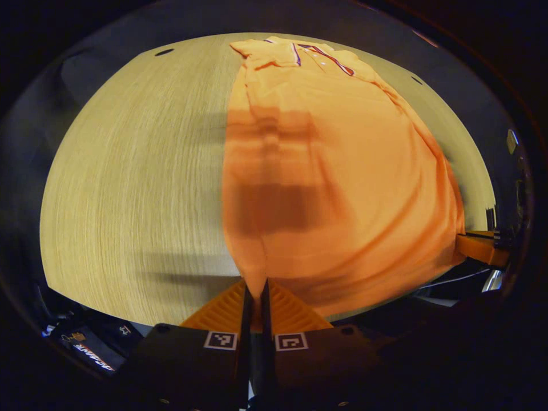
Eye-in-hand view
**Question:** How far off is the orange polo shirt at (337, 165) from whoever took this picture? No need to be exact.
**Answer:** 0.15 m

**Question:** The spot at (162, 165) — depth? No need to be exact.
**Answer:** 0.14 m

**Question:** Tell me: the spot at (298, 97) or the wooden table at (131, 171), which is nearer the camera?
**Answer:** the wooden table at (131, 171)

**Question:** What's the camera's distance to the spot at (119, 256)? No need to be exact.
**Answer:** 0.11 m

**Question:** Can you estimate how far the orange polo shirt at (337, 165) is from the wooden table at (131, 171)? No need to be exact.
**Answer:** 0.19 m

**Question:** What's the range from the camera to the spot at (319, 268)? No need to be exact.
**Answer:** 0.13 m

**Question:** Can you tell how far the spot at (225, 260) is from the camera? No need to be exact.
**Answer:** 0.13 m

